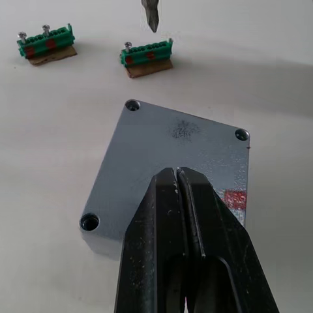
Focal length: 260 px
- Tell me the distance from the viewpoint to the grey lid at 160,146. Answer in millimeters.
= 129
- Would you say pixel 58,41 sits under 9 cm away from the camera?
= no
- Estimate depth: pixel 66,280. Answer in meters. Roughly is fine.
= 0.14
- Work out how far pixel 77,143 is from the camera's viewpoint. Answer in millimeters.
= 188
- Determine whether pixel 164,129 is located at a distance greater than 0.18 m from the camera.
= no
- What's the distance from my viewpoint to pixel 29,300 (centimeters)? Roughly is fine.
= 14
